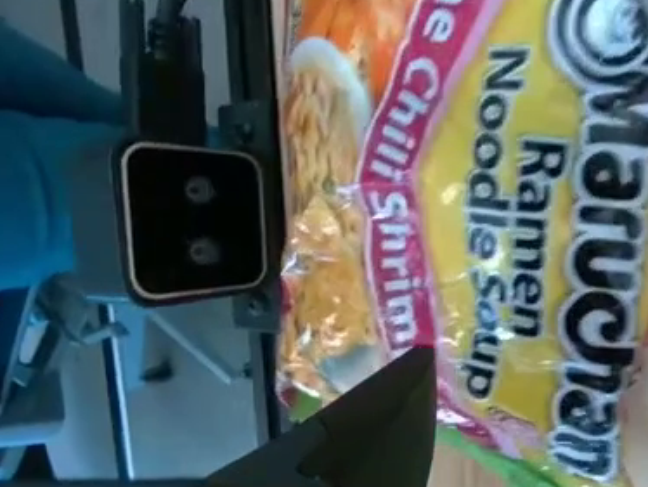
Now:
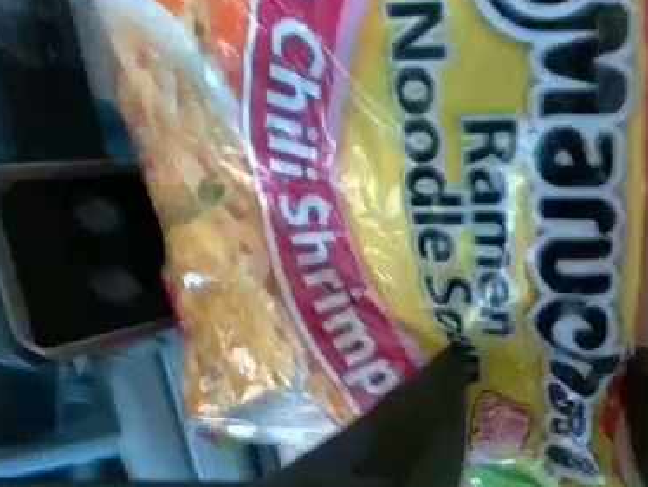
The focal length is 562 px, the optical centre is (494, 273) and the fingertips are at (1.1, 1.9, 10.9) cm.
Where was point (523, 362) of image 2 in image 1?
[546, 356]
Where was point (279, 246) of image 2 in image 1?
[372, 234]
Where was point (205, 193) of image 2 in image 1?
[323, 187]
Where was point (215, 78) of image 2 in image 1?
[363, 98]
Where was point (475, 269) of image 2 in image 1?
[511, 268]
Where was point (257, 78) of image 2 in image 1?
[388, 99]
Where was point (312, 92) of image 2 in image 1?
[421, 110]
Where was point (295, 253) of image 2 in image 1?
[385, 241]
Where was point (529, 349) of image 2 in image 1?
[553, 342]
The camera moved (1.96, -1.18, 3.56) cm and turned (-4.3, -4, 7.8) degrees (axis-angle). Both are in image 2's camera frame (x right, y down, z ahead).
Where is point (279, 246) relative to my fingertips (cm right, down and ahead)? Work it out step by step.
Match in image 1: (372, 234)
Lens distortion: small
With the camera's turn undone = (372, 234) rotated by (4.3, 4, -7.8) degrees = (405, 206)
Disparity in x = 405 - 279 = 126 px
Pixels from centre = 405 - 494 = -89 px
Depth = (focal length * move right - pixels from centre * move ahead) / disparity = (562 * 1.96 - (-89) * 3.56) / 126 = (1101.52 - (-316.84)) / 126 = 1418.36 / 126 = 11.3 cm
Right of the camera = (x - centre x) * depth / focal length = (279 - 494) * 11.3 / 562 = -4.3 cm
Down from the camera = (y - centre y) * depth / focal length = (246 - 273) * 11.3 / 562 = -0.5 cm
Offset = (right, down, depth) - fingertips = (-4.3, -0.5, 11.3) - (1.1, 1.9, 10.9) = (-5.4, -2.4, 0.4) cm
Between the fingers? no
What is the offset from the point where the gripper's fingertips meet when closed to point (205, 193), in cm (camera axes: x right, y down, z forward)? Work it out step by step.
Match in image 1: (323, 187)
Lens distortion: small
With the camera's turn undone = (323, 187) rotated by (4.3, 4, -7.8) degrees = (350, 167)
Disparity in x = 350 - 205 = 145 px
Pixels from centre = 350 - 494 = -144 px
Depth = (focal length * move right - pixels from centre * move ahead) / disparity = (562 * 1.96 - (-144) * 3.56) / 145 = (1101.52 - (-512.64)) / 145 = 1614.16 / 145 = 11.1 cm
Right of the camera = (x - centre x) * depth / focal length = (205 - 494) * 11.1 / 562 = -5.7 cm
Down from the camera = (y - centre y) * depth / focal length = (193 - 273) * 11.1 / 562 = -1.6 cm
Offset = (right, down, depth) - fingertips = (-5.7, -1.6, 11.1) - (1.1, 1.9, 10.9) = (-6.8, -3.5, 0.2) cm
Between the fingers? no
